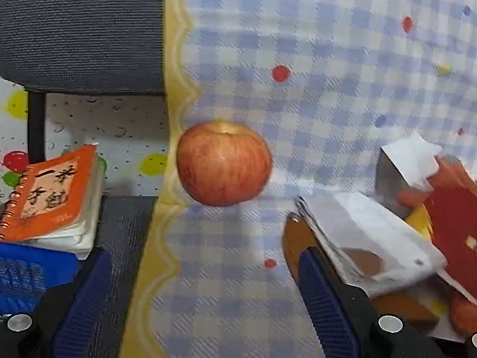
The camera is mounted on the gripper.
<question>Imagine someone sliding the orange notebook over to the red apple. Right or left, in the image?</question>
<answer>right</answer>
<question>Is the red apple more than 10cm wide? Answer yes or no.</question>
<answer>No.</answer>
